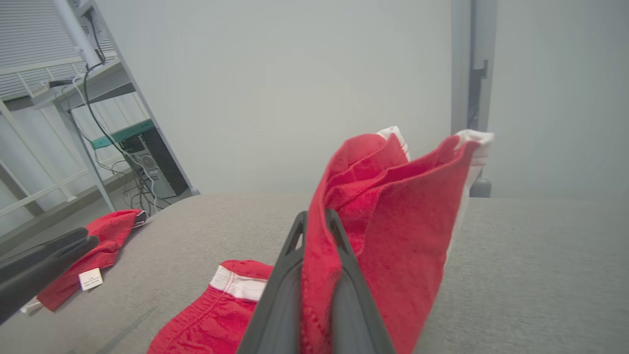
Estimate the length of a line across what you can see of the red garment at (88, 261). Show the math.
Real size ~ 21.0 cm
Opposite edges: (54, 310), (124, 210)
Size in the image = sqrt((124 - 54)**2 + (310 - 210)**2) = 122 px
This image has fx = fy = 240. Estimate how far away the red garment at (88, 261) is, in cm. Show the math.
Distance = focal length * real size / size in the image = 240 * 21.0 / 122 = 41.3 cm
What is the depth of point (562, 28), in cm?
38.7
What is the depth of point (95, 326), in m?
0.288
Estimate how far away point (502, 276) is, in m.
0.213
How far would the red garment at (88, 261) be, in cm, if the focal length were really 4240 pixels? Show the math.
Distance = focal length * real size / size in the image = 4240 * 21.0 / 122 = 729.8 cm
